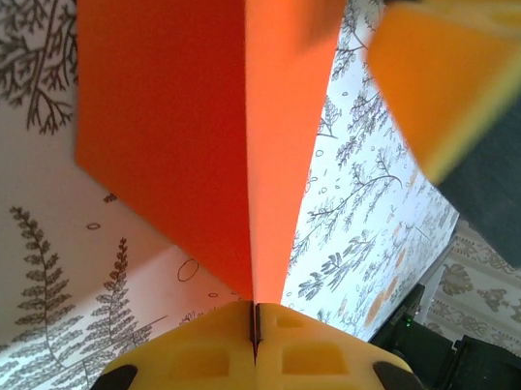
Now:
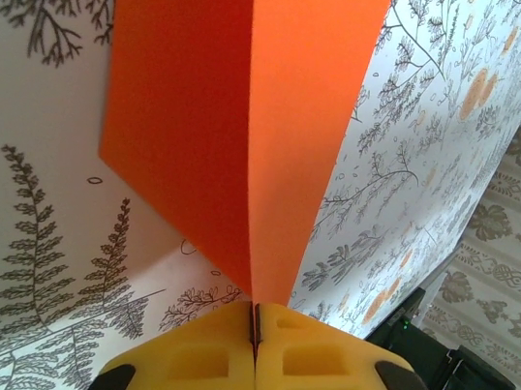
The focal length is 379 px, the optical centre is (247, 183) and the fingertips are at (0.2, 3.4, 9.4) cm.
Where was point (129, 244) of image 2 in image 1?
[129, 278]
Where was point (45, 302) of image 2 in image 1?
[57, 341]
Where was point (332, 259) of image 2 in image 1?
[325, 268]
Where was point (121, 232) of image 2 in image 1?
[121, 269]
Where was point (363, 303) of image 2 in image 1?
[363, 306]
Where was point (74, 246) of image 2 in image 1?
[79, 287]
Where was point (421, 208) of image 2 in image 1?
[409, 208]
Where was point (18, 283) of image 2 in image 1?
[32, 326]
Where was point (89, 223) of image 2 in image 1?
[91, 264]
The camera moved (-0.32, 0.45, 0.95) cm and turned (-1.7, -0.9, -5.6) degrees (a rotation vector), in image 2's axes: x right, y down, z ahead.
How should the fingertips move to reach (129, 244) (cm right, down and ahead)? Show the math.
Same point in image 1: (129, 278)
Lens distortion: small, but the parallax is too slight for a reliable depth
Depth by eye ≈ 9.4 cm
Right of the camera = (x - centre x) · depth / focal length = (129 - 247) · 9.4 / 379 = -2.9 cm
Down from the camera = (y - centre y) · depth / focal length = (244 - 183) · 9.4 / 379 = 1.5 cm
From the fingertips = (right, down, depth) - fingertips = (-2.9, 1.5, 9.4) - (0.2, 3.4, 9.4) = (-3.1, -1.9, 0.0) cm
Would closing now pinch that exact spot? maybe
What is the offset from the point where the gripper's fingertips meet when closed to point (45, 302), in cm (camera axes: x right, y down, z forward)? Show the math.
Same point in image 1: (57, 341)
Lens distortion: small
Without the rotation = (57, 341) rotated by (1.7, 0.9, 5.6) degrees = (53, 308)
Disparity in x = 53 - 45 = 8 px, too small to triangulate
Depth by eye ≈ 8.3 cm
Right of the camera = (x - centre x) · depth / focal length = (45 - 247) · 8.3 / 379 = -4.4 cm
Down from the camera = (y - centre y) · depth / focal length = (302 - 183) · 8.3 / 379 = 2.6 cm
From the fingertips = (right, down, depth) - fingertips = (-4.4, 2.6, 8.3) - (0.2, 3.4, 9.4) = (-4.6, -0.8, -1.1) cm
Would closing now pinch that exact spot? maybe
